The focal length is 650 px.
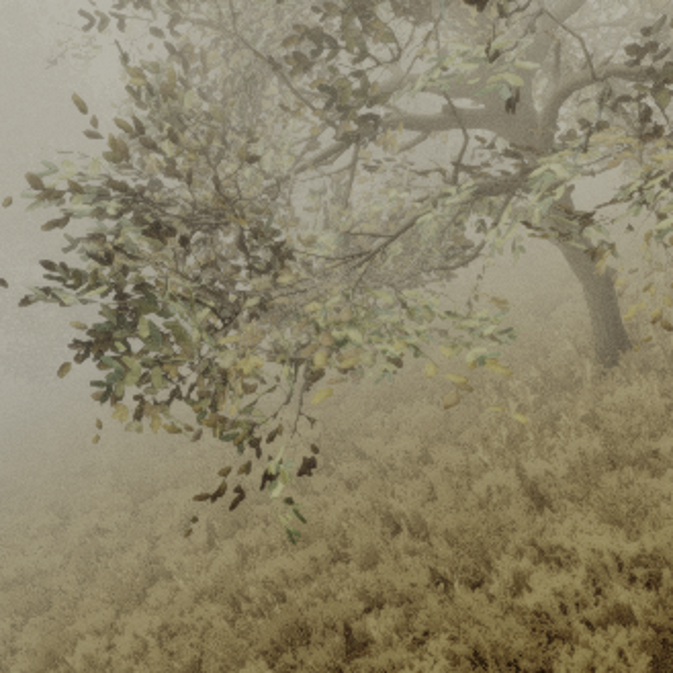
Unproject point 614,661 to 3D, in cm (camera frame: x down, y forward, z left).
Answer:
(222, 418, -190)

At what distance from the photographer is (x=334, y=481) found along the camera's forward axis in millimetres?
9820

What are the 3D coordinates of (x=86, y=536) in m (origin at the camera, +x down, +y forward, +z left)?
(3.89, 12.31, 4.75)

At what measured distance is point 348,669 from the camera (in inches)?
224

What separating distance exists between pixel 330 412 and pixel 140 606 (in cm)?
570

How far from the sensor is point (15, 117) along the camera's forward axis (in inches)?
1320

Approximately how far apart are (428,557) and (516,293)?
10415mm

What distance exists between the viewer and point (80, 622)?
321 inches

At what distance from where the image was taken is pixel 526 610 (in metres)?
5.10

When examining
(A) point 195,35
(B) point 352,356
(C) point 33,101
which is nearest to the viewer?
(B) point 352,356

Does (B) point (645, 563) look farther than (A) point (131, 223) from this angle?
No

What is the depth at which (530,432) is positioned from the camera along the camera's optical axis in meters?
8.21

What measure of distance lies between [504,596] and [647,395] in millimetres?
3413

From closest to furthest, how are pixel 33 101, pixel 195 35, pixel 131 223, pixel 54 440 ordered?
pixel 131 223 < pixel 54 440 < pixel 195 35 < pixel 33 101

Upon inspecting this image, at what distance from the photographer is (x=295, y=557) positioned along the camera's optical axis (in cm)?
760

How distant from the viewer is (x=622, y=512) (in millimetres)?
6265

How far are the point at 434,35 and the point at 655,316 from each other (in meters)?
3.23

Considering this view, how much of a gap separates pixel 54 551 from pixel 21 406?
110 ft

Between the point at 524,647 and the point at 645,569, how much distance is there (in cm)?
126

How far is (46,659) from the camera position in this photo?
776cm

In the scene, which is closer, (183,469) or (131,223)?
(131,223)

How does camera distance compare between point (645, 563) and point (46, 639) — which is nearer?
point (645, 563)

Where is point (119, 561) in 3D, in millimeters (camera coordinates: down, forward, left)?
(3534, 9945, 3352)
